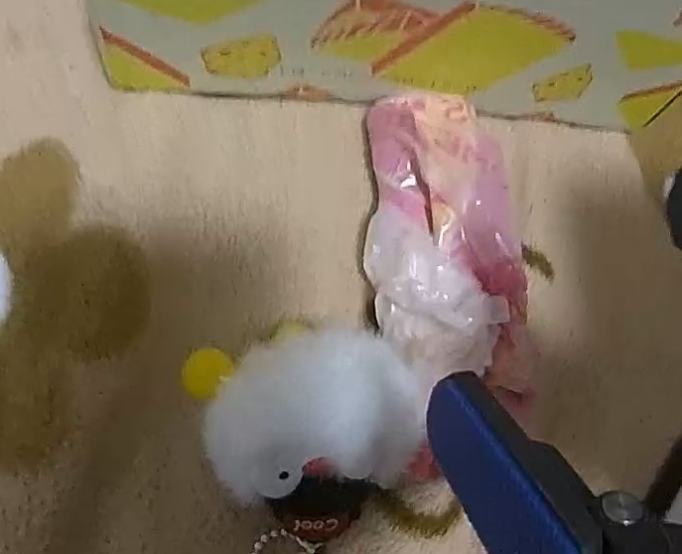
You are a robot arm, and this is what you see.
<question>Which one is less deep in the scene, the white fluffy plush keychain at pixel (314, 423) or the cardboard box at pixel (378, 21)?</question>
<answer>The white fluffy plush keychain</answer>
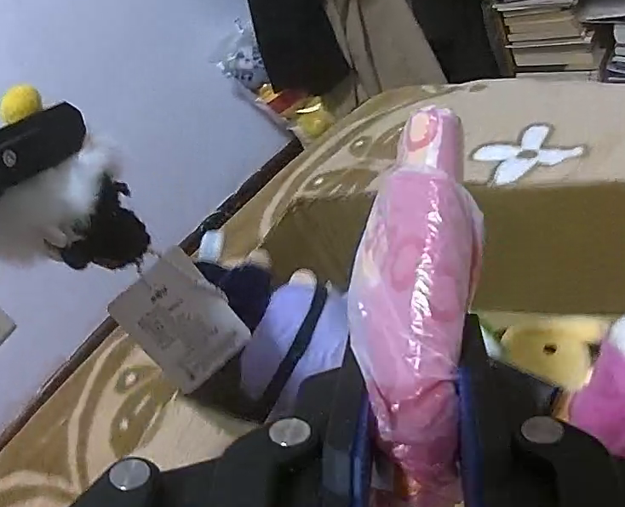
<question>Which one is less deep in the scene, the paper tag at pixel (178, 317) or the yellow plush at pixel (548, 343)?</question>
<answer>The paper tag</answer>
